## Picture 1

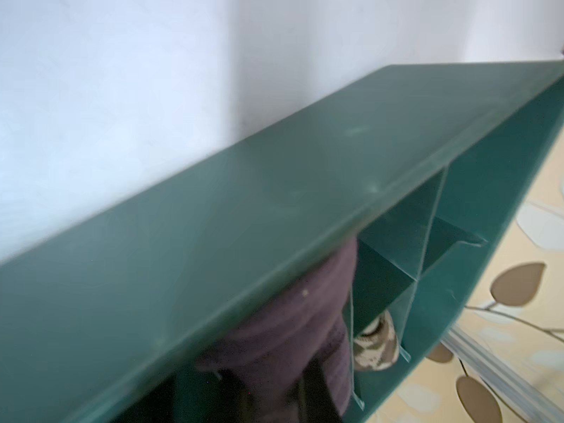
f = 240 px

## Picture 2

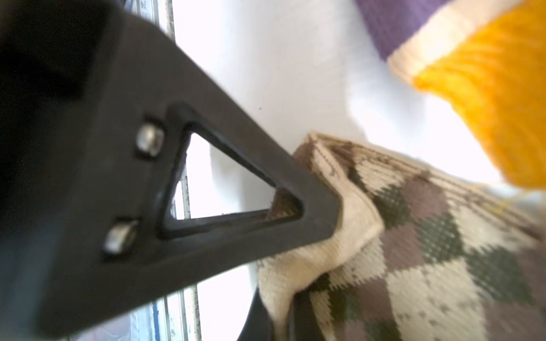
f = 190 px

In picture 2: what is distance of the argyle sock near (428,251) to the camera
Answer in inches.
2.6 in

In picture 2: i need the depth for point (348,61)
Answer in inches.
3.1 in

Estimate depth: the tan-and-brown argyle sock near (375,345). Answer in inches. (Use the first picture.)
7.3 in

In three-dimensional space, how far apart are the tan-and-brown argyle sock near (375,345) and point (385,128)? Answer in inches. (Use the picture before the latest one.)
6.3 in

